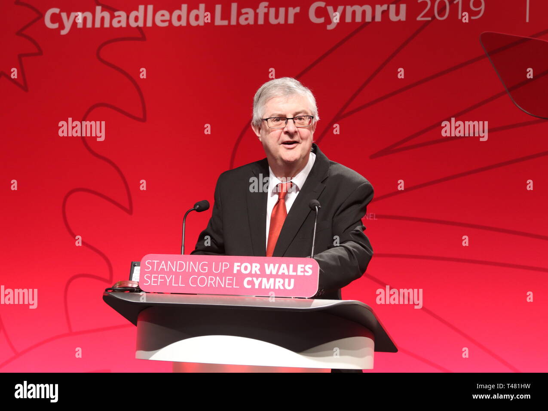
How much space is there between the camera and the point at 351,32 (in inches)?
144

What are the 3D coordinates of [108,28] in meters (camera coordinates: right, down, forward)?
(-1.10, -1.18, 3.88)

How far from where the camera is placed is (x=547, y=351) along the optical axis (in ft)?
11.0

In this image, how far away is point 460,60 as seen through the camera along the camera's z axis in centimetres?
354

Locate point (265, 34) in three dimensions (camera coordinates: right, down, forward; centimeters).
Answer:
(-5, -111, 377)

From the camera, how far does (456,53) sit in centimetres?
355

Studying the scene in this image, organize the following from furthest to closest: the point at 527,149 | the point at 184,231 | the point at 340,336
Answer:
the point at 527,149
the point at 184,231
the point at 340,336

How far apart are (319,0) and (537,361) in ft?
8.32

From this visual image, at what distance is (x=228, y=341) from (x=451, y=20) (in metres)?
2.74

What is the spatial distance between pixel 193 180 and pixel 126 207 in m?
0.48

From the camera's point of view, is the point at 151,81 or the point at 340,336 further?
the point at 151,81

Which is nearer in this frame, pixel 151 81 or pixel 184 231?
pixel 184 231

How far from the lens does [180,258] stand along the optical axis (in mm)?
1730

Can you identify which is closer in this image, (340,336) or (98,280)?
(340,336)

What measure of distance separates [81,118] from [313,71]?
156 centimetres

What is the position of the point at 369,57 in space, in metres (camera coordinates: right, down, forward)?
(0.59, -0.92, 3.64)

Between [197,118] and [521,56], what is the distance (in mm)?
2020

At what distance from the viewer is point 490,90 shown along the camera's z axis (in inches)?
137

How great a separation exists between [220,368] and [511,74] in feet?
8.95

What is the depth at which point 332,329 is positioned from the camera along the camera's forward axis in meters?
1.65

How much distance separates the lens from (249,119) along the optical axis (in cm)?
374

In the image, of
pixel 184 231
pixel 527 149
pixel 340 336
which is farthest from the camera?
pixel 527 149

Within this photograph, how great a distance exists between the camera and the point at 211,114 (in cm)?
379
